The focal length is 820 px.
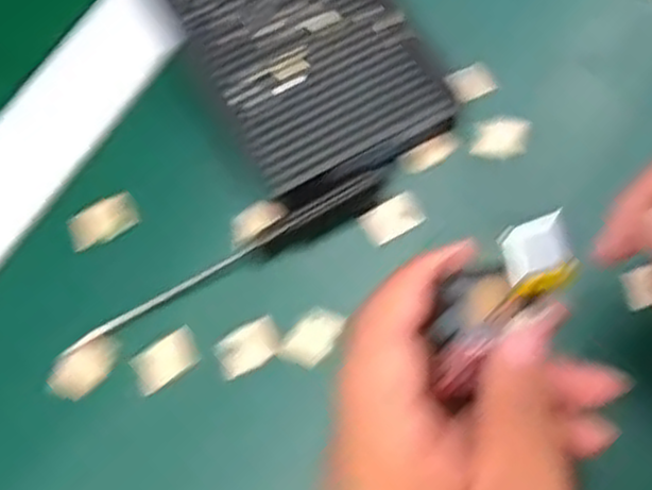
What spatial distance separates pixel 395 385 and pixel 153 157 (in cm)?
16.8

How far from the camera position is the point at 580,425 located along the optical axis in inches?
10.10

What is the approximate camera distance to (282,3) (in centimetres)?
35.3

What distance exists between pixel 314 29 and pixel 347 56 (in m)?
0.020

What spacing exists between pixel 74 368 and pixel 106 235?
0.178 feet

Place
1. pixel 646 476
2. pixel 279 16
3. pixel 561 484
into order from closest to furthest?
pixel 561 484 < pixel 646 476 < pixel 279 16

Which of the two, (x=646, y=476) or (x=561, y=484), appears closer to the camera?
(x=561, y=484)

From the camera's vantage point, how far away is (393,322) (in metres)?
0.240

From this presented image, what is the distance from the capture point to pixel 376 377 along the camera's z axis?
0.235 meters

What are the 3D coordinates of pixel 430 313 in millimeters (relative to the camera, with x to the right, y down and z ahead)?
(31, 20, 245)

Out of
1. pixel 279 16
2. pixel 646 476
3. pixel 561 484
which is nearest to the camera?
pixel 561 484

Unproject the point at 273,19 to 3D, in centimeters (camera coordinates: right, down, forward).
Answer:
(-2.3, -9.7, 35.2)

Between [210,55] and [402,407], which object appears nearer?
[402,407]

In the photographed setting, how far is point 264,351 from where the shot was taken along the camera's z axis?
1.035 ft

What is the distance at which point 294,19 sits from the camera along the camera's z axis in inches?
13.79

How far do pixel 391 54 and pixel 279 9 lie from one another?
0.054 m

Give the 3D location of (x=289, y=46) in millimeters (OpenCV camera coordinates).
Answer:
(-15, -84, 347)

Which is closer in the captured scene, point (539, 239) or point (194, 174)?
point (539, 239)

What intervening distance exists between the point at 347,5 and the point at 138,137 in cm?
10.5

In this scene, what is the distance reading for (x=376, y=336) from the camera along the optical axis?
0.783 feet

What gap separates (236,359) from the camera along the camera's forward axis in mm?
315

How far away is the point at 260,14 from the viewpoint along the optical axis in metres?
0.353

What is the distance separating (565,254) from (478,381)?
0.047 meters
